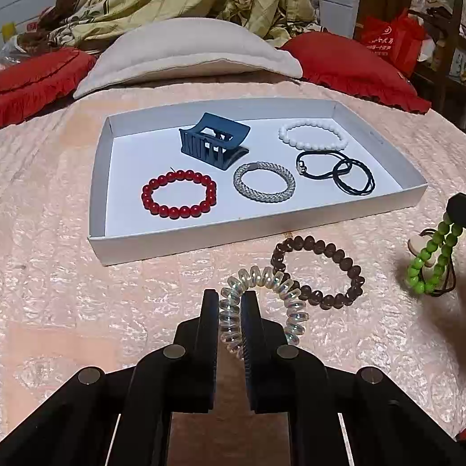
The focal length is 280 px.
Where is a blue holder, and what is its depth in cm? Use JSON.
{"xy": [222, 149], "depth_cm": 26.4}
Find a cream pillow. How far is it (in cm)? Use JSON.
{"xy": [185, 46], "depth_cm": 41.4}
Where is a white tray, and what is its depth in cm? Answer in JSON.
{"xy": [217, 227], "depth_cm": 19.5}
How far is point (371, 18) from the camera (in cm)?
91.2
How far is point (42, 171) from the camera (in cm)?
26.9
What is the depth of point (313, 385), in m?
0.064
